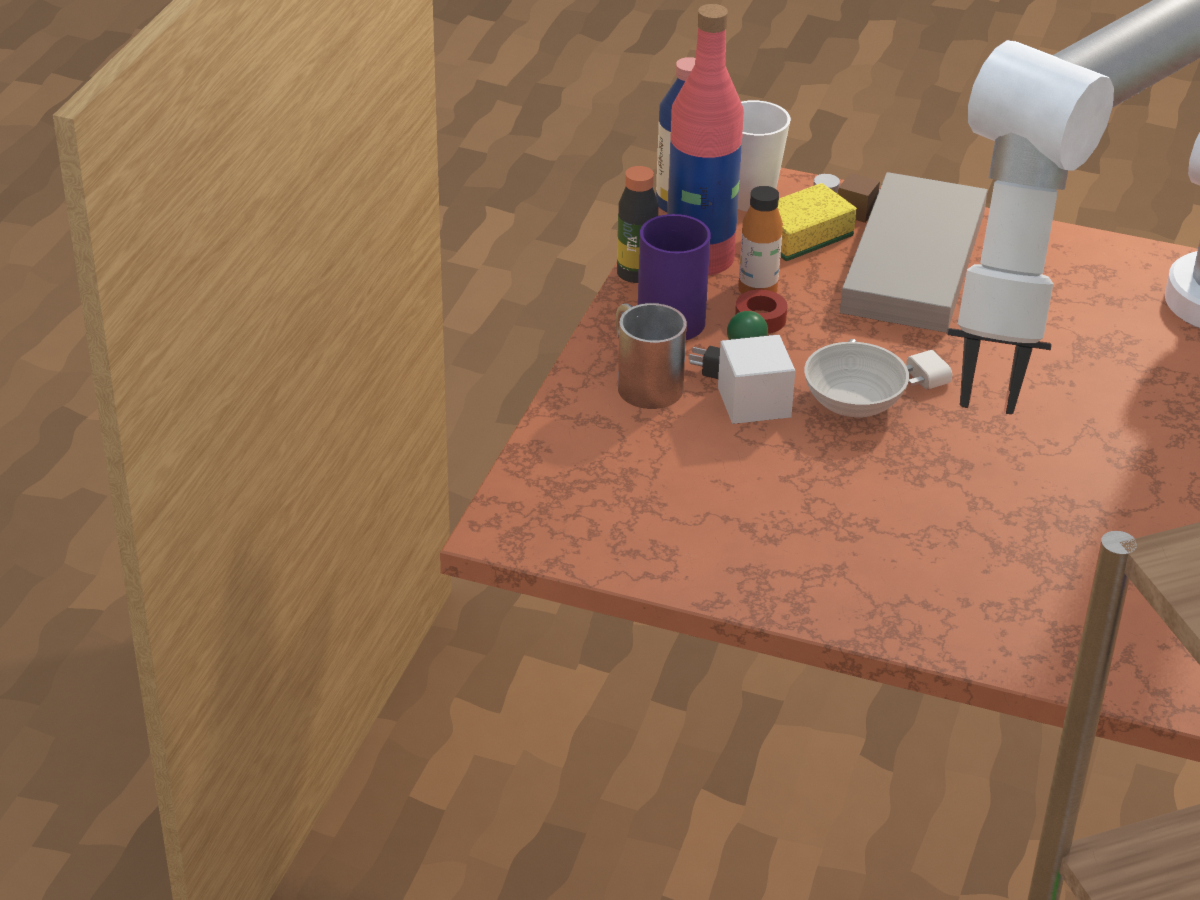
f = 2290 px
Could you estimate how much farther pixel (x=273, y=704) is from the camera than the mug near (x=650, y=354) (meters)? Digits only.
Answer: 0.45
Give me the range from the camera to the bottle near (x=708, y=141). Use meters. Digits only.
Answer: 2.39
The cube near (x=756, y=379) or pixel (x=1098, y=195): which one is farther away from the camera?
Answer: pixel (x=1098, y=195)
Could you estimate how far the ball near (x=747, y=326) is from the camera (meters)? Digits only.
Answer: 2.35
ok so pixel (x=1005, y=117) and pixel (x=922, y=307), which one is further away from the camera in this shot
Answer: pixel (x=922, y=307)
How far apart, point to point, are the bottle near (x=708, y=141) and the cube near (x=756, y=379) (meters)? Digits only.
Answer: 0.29
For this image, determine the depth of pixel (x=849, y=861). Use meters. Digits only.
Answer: 2.91
